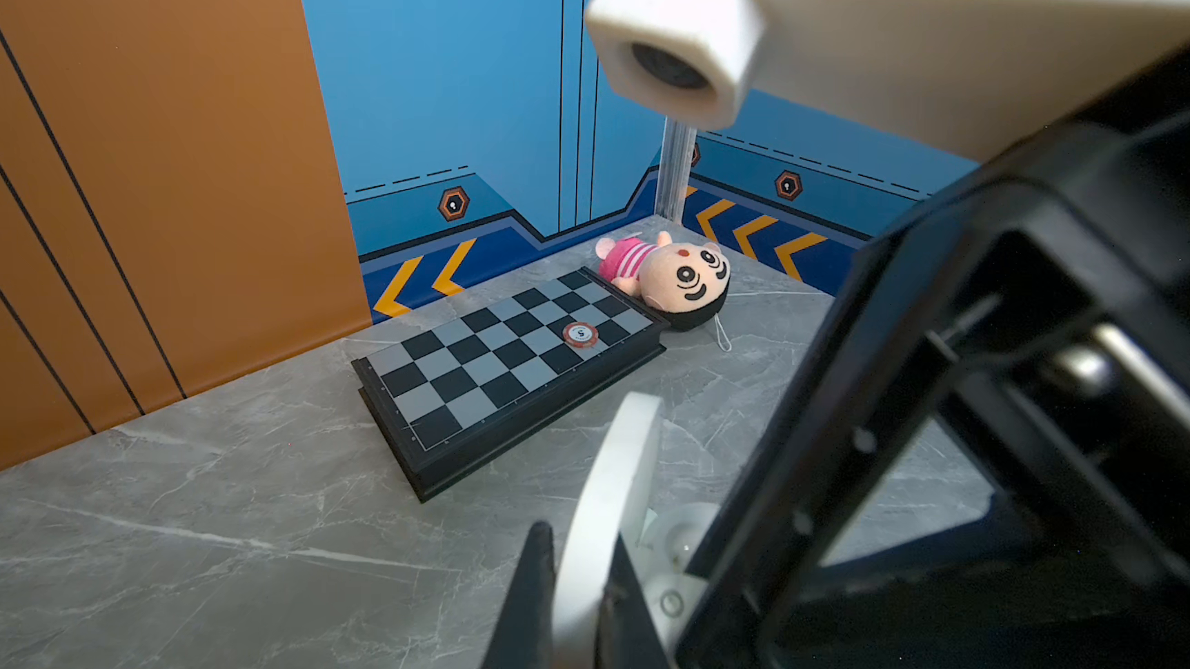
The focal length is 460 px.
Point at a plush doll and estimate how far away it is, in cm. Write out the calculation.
Location: (675, 277)
Opposite edges: (600, 264), (726, 293)
Apparent size = sqrt((726 - 600)^2 + (293 - 264)^2) = 129 px
Actual size ≈ 17.1 cm
Depth = focal length * actual size / apparent size = 460 * 17.1 / 129 = 61.0 cm
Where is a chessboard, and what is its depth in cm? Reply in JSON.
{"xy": [463, 389], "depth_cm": 45.2}
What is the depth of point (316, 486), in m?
0.40
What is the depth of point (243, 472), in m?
0.41
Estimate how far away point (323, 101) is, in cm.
48.3
